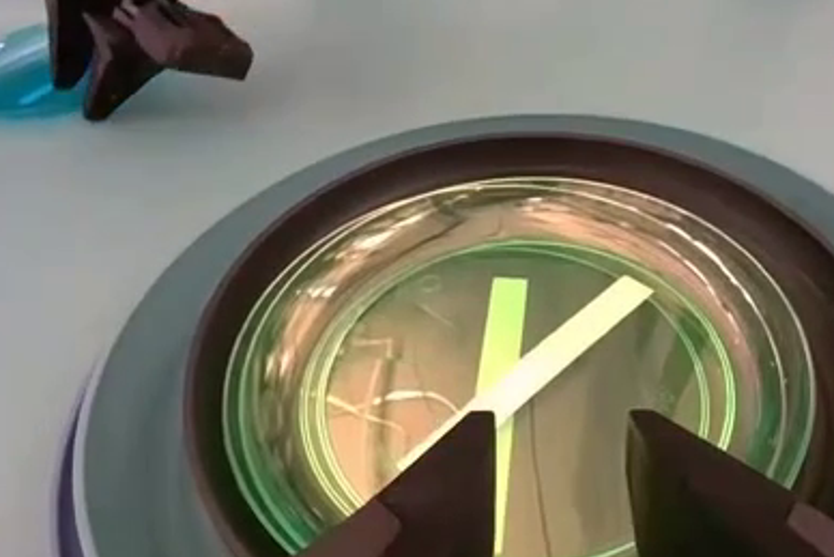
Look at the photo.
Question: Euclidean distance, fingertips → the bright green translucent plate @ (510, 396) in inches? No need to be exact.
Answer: ~4 inches.

